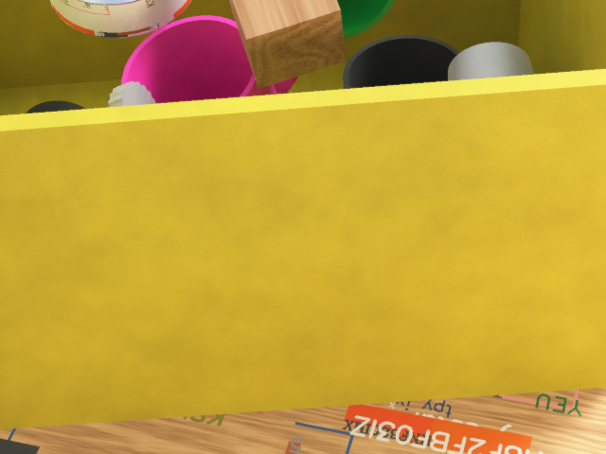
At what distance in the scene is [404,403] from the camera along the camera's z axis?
712 mm

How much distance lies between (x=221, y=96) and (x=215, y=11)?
12.9 centimetres

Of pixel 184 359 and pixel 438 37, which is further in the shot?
pixel 438 37

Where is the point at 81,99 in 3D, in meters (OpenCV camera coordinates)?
(-0.154, -0.089, 0.903)

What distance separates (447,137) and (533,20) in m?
0.29

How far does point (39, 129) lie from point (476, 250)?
21.4cm

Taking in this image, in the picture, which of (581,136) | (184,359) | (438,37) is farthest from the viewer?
(438,37)

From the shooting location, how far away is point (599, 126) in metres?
0.57

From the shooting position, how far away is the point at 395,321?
66.1 cm

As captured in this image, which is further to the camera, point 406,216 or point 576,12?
point 576,12

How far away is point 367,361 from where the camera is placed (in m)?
0.69

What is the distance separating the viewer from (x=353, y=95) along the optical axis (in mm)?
557

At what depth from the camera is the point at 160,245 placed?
614mm

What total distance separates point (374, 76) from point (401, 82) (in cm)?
2.1

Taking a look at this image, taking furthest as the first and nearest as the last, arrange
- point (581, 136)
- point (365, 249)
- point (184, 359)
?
point (184, 359), point (365, 249), point (581, 136)

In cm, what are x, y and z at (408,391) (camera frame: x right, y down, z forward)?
(5.7, 8.9, 70.6)

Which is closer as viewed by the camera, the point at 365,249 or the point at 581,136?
the point at 581,136

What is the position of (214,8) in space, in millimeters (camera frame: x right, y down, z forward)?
(-60, -147, 873)

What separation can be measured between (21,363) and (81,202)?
0.13 metres

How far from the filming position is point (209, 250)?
61.8cm

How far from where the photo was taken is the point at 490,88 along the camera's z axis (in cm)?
55.3

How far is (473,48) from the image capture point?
0.70 metres

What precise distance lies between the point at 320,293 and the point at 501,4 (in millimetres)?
323
